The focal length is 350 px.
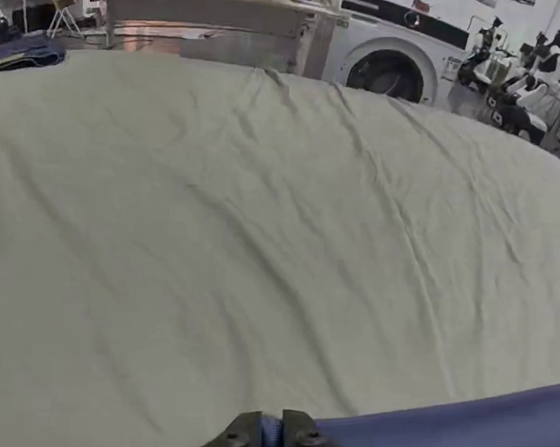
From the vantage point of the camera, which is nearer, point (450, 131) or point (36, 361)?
point (36, 361)

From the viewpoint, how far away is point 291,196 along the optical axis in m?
0.398

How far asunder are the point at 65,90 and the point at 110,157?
29.6 centimetres

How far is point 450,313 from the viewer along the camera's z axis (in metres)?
0.313

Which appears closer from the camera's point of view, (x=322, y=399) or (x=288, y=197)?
(x=322, y=399)

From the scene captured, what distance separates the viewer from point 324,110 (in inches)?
26.03

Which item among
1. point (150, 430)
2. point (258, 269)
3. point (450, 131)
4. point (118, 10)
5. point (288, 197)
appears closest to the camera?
point (150, 430)

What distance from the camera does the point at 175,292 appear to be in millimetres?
260

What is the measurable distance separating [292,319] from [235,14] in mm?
1195

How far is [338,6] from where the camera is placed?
1.201 meters

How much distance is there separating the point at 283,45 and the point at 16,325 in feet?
4.587

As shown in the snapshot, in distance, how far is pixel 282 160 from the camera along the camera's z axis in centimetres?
46.1

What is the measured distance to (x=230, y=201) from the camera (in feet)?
1.200

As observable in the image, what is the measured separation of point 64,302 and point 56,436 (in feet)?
0.342

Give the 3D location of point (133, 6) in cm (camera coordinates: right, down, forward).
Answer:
(-51.5, -81.0, 104.2)

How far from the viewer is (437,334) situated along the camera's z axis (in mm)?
290

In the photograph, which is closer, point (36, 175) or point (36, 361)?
point (36, 361)

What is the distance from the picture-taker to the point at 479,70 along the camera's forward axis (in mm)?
5655

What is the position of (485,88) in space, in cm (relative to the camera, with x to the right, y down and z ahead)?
(377.9, -257.4, 544.0)

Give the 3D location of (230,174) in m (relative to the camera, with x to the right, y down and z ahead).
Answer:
(-0.058, -0.059, 0.406)

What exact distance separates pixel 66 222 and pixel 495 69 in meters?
7.486

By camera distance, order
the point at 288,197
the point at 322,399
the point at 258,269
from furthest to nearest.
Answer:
the point at 288,197 > the point at 258,269 > the point at 322,399

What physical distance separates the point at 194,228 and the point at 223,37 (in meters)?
1.249
